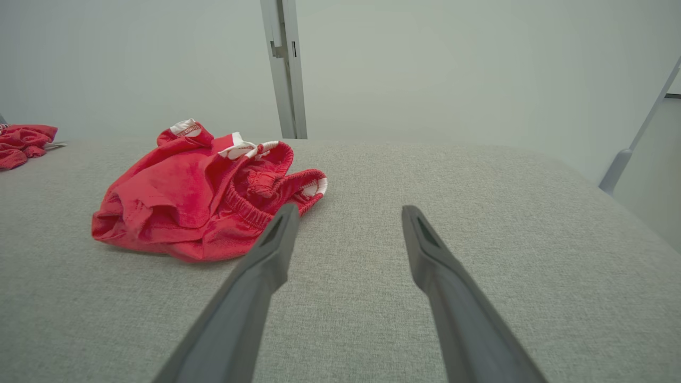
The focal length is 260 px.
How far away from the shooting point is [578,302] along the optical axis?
0.647 ft

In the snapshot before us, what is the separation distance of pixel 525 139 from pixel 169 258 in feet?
2.874

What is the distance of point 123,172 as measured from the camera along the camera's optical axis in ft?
1.194

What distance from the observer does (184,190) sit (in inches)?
8.66

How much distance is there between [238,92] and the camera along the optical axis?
0.727 m

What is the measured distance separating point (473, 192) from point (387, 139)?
0.481m

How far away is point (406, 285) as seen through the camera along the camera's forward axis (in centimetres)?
21.0

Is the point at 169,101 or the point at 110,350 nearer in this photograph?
the point at 110,350

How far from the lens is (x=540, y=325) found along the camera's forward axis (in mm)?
183

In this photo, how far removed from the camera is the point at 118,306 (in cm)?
20.0

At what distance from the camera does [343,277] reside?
217mm

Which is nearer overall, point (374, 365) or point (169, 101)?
point (374, 365)

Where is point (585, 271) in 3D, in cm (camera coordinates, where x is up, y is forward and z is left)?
(-7.1, 22.1, -21.4)

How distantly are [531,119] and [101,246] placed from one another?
0.923m

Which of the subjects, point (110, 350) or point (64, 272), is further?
point (64, 272)

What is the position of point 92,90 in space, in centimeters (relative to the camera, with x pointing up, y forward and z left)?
(30.0, 75.2, 74.0)

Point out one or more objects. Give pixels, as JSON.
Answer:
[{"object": "garment", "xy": [21, 140]}]

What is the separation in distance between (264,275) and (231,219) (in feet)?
0.539
